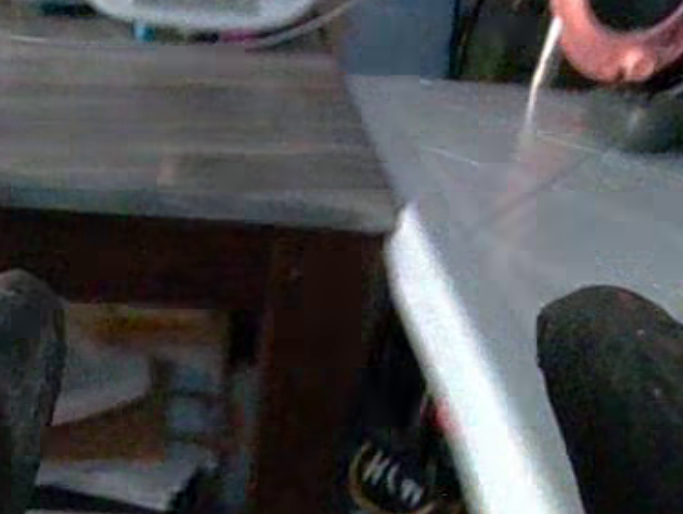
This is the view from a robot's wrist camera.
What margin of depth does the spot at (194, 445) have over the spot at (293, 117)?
around 327mm
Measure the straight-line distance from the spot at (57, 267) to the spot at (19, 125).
around 105mm
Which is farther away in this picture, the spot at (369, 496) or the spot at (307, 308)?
the spot at (369, 496)
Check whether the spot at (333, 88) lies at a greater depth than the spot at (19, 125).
yes
